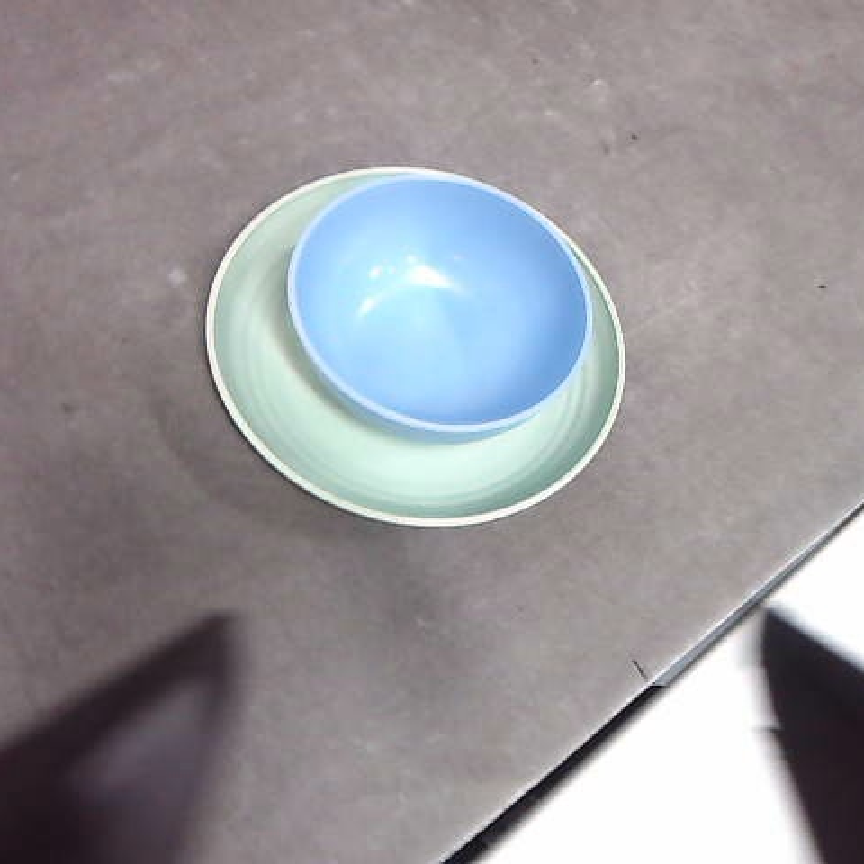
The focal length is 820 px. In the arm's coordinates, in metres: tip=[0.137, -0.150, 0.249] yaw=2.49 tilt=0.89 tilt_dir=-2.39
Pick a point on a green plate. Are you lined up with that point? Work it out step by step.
Green plate: at (312, 450)
Where the gripper would land if lowered straight down: (382, 794)
Offset right in the image ≈ -0.042 m
Offset up in the image ≈ 0.141 m
Image right, in the arm's axes = (cos(yaw), sin(yaw)) = (cos(2.49), sin(2.49)) = (-0.795, 0.606)
Image up, in the arm's axes = (-sin(yaw), cos(yaw)) = (-0.606, -0.795)
Move = offset right * image right + offset up * image up = -0.042 * (-0.795, 0.606) + 0.141 * (-0.606, -0.795) = (-0.052, -0.138) m
Goal = tip + move = (0.137, -0.150) + (-0.052, -0.138) = (0.085, -0.288) m
Distance to move = sqrt((-0.052)^2 + (-0.138)^2) = 0.147 m
Lined up (within 0.02 m)? 0.147 >= 0.02, so no
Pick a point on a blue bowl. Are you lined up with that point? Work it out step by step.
Blue bowl: at (438, 303)
Where the gripper would land if lowered straight down: (382, 794)
Offset right in the image ≈ 0.012 m
Offset up in the image ≈ 0.232 m
Image right, in the arm's axes = (cos(yaw), sin(yaw)) = (cos(2.49), sin(2.49)) = (-0.795, 0.606)
Image up, in the arm's axes = (-sin(yaw), cos(yaw)) = (-0.606, -0.795)
Move = offset right * image right + offset up * image up = 0.012 * (-0.795, 0.606) + 0.232 * (-0.606, -0.795) = (-0.150, -0.177) m
Goal = tip + move = (0.137, -0.150) + (-0.150, -0.177) = (-0.013, -0.327) m
Distance to move = sqrt((-0.150)^2 + (-0.177)^2) = 0.232 m
Lined up (within 0.02 m)? 0.232 >= 0.02, so no
